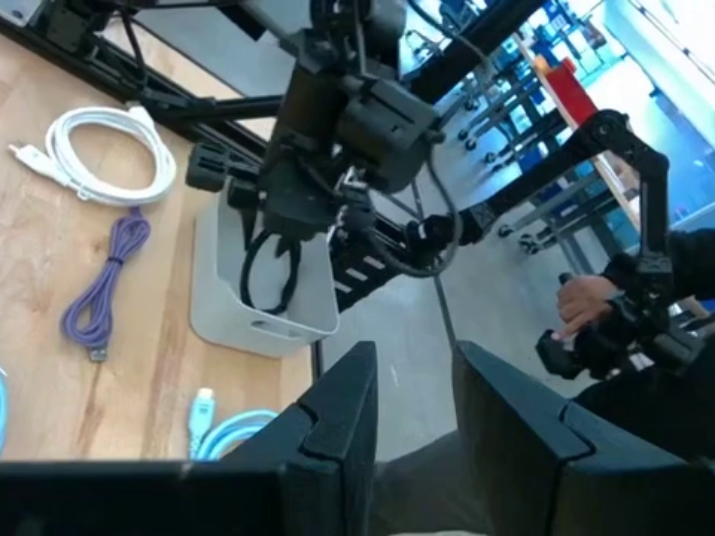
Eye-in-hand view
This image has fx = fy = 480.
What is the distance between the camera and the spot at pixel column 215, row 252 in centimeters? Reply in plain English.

About 50 cm.

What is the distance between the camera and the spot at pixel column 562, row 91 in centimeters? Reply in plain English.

About 365 cm.

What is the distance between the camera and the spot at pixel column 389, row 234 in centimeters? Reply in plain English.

About 86 cm.

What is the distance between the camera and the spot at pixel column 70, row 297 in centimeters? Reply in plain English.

About 42 cm.

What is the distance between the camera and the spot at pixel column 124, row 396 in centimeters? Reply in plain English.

About 40 cm.

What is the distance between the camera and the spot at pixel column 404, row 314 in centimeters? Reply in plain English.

About 242 cm.

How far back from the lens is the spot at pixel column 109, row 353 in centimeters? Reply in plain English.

That's 41 cm.

